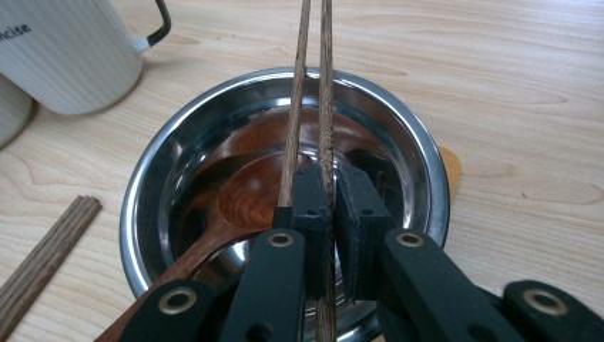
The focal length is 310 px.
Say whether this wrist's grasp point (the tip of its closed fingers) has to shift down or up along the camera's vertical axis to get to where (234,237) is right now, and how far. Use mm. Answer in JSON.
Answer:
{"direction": "down", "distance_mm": 20}

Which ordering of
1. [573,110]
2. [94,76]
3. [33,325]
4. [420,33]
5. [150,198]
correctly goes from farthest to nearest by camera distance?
[420,33], [94,76], [573,110], [33,325], [150,198]

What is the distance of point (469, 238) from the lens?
156 mm

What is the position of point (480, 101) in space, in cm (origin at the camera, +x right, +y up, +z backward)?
(11.6, 4.5, -19.8)

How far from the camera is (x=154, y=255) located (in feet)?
0.416

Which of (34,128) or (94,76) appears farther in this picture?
(34,128)

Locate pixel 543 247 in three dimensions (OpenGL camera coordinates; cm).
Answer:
(11.8, -3.7, -14.9)

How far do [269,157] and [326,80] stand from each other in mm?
60

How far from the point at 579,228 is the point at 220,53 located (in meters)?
0.263

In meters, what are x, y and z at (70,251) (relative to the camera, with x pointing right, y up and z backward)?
(-0.136, -0.047, -0.181)

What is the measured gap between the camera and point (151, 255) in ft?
0.411

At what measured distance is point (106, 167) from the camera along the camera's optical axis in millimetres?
211

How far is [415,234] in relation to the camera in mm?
72

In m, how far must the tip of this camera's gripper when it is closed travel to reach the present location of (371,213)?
0.036

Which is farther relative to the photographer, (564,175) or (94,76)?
(94,76)

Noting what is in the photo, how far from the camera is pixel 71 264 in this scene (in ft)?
0.580

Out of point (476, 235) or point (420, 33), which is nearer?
point (476, 235)

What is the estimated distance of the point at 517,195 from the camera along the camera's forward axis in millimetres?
164

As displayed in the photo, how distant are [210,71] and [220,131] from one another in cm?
10.1

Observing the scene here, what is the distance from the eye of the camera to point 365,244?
0.076 m

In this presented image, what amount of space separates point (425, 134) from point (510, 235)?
0.245 feet

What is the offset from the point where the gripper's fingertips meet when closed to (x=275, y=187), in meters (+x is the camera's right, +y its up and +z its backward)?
(-0.022, -0.002, -0.049)

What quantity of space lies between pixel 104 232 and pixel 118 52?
13.1 cm

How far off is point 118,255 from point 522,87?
27.0 cm

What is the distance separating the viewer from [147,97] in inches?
9.51

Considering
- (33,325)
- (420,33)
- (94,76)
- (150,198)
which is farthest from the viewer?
(420,33)

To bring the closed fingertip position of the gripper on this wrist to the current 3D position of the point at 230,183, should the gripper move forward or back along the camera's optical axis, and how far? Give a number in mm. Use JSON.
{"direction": "forward", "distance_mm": 49}
